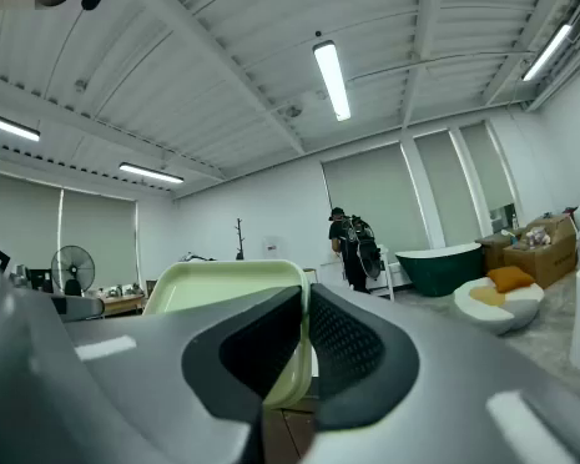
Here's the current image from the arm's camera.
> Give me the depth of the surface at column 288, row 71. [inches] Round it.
59 inches
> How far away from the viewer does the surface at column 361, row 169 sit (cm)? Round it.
308 centimeters
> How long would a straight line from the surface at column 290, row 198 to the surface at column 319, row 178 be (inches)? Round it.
27 inches
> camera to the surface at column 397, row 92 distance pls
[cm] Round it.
192 centimeters
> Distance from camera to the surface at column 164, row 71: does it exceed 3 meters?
No
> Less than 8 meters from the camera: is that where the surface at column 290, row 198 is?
Yes
